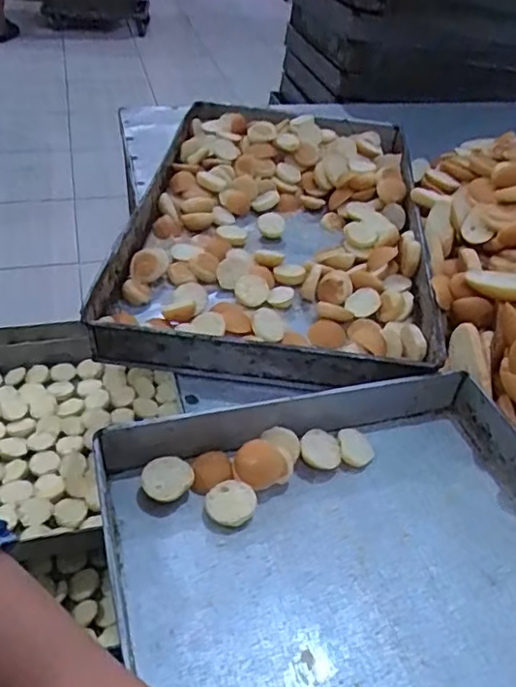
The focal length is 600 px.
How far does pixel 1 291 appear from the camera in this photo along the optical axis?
1743mm

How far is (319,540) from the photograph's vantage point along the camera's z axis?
0.50 meters

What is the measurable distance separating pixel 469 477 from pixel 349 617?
185 mm

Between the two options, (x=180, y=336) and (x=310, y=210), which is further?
(x=310, y=210)

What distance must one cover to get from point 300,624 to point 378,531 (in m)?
0.10

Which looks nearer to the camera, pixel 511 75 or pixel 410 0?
pixel 410 0

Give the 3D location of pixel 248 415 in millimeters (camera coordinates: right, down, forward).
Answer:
(-9, 65, 536)

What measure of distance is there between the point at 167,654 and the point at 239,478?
0.15m

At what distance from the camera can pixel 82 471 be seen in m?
0.86

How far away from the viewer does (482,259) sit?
71.4 cm

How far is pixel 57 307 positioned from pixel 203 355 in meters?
1.31

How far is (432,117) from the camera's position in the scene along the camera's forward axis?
1138 millimetres

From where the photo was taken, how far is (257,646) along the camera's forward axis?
0.43 meters

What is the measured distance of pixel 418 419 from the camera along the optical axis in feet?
1.98

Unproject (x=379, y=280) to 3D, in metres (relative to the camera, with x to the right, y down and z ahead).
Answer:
(0.151, -0.079, 0.745)

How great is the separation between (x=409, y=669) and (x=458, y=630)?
0.05 metres

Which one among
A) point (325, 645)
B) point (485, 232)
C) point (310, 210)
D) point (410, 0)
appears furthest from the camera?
point (410, 0)

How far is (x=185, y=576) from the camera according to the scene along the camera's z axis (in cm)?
46.6

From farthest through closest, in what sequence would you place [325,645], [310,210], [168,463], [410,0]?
[410,0]
[310,210]
[168,463]
[325,645]

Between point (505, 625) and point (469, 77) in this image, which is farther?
point (469, 77)

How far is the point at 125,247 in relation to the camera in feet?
2.33

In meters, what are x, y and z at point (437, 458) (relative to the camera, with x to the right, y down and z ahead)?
(0.170, 0.109, 0.567)

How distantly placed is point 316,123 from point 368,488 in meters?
0.66
